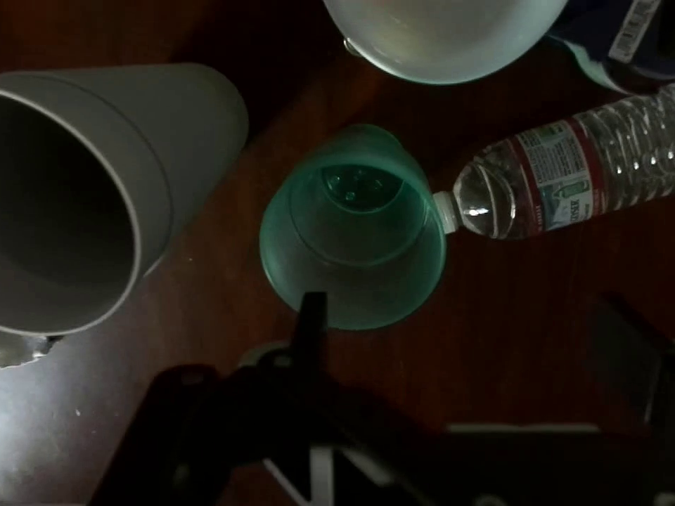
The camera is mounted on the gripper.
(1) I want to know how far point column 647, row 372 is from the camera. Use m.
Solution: Looks like 0.127 m.
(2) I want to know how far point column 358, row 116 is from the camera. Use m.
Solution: Looks like 0.350 m.
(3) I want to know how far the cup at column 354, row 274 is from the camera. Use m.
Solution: Looks like 0.279 m.
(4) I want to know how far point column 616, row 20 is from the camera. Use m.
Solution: Looks like 0.264 m.
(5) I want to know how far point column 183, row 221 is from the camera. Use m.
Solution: Looks like 0.228 m.
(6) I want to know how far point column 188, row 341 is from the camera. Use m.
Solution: Looks like 0.442 m.
